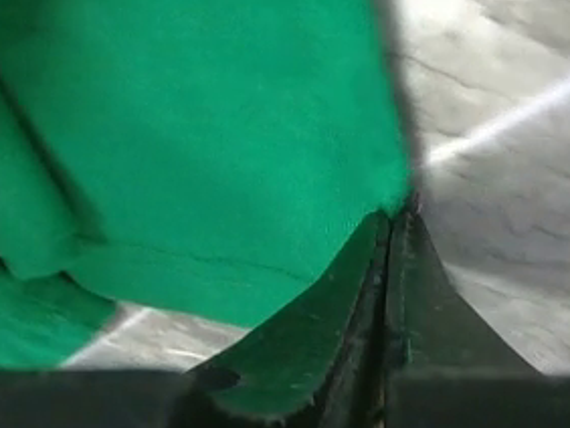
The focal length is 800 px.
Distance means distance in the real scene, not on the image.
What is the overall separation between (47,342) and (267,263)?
93mm

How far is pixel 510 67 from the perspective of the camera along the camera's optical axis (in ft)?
0.374

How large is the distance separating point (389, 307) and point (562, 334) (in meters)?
0.065

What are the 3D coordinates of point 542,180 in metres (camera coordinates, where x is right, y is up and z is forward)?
(0.042, 0.005, 0.126)

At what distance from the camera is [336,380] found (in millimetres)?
77

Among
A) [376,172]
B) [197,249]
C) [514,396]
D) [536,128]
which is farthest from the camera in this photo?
[197,249]

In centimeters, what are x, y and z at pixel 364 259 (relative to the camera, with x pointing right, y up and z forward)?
(1.2, -0.7, 11.8)

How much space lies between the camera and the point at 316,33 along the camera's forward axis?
12.6cm

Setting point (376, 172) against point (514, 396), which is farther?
point (376, 172)

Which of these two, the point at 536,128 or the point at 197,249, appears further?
the point at 197,249

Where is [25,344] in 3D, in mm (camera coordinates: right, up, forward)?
(-70, -35, 238)

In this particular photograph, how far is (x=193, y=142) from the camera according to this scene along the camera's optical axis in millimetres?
159

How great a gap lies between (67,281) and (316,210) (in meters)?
0.091

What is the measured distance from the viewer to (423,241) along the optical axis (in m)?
0.126

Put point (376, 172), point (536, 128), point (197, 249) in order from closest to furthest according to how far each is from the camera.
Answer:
point (536, 128) → point (376, 172) → point (197, 249)

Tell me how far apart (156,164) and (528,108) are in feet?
0.271

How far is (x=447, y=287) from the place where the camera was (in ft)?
0.345

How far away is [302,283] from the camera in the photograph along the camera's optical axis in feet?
0.572

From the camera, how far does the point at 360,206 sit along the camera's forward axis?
0.149m

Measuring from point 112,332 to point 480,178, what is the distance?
139mm

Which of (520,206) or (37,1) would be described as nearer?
(520,206)

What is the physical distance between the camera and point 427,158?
0.135 m

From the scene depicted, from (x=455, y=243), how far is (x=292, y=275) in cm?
4.2
